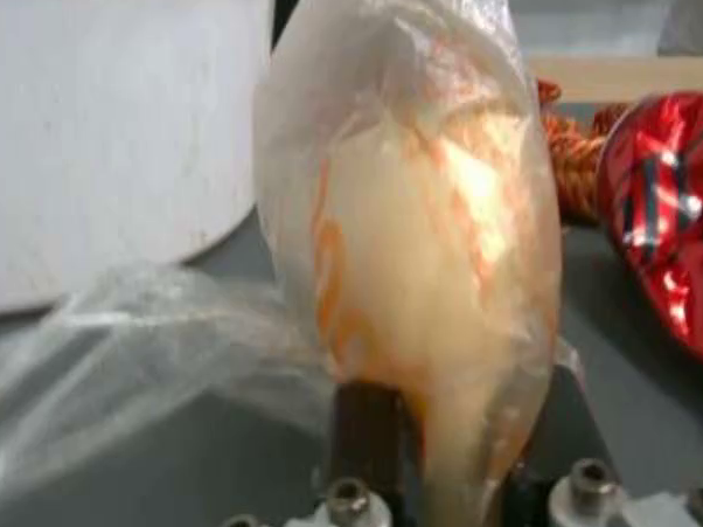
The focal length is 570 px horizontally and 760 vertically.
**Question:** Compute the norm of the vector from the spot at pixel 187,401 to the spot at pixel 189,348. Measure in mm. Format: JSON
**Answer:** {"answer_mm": 19}

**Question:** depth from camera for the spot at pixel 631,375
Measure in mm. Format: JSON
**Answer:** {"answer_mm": 158}

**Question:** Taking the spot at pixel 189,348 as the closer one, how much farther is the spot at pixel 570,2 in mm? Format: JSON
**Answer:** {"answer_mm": 2485}

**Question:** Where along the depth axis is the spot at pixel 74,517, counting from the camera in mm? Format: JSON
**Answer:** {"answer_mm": 122}

